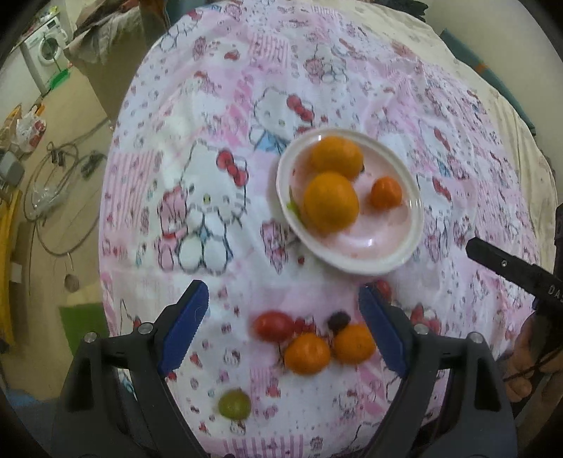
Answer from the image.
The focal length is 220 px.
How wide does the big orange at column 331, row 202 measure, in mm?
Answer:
Approx. 56mm
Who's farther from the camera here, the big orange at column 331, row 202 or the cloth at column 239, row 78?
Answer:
The cloth
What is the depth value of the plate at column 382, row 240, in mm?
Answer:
Approx. 249mm
